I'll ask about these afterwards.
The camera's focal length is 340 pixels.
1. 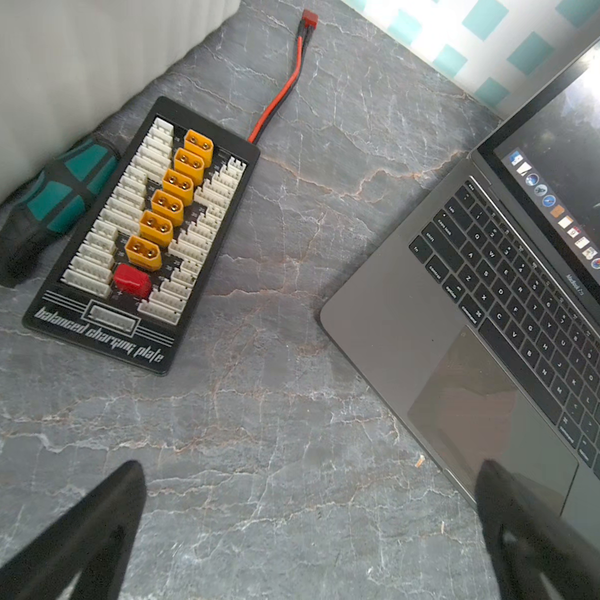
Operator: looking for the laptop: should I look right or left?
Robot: right
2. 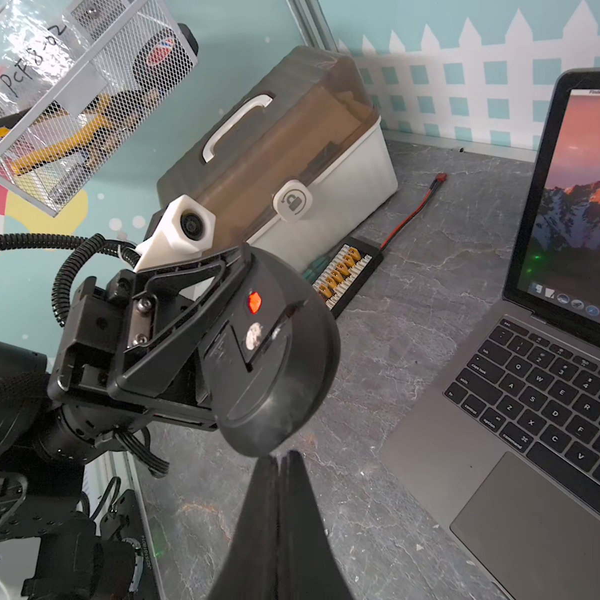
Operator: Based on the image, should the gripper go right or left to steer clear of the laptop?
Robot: left
